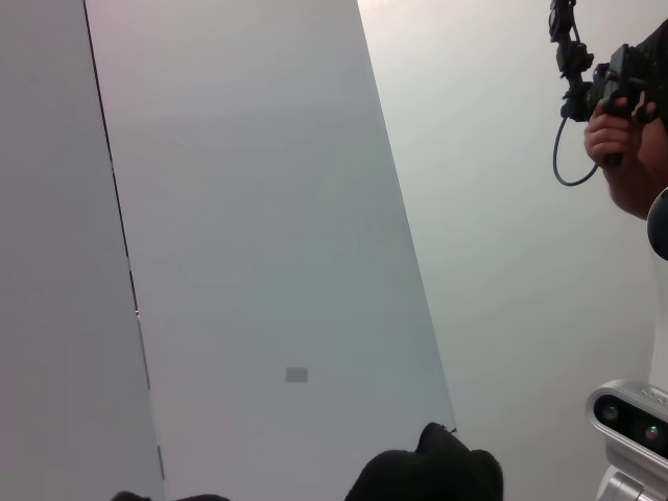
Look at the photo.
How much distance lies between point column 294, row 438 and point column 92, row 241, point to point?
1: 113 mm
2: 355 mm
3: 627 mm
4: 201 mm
2: 355 mm
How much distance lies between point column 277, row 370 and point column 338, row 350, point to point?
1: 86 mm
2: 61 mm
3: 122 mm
1: 86 mm
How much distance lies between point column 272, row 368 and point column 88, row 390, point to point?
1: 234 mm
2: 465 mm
1: 234 mm
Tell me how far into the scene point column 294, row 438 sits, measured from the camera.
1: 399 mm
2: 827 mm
2: 827 mm
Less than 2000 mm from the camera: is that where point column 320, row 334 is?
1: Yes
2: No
1: Yes
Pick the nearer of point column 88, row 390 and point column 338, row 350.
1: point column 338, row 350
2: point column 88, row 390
2: point column 88, row 390
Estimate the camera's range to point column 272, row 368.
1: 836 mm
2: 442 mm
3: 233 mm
1: 836 mm
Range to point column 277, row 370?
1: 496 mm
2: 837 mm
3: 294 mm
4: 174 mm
2: 837 mm
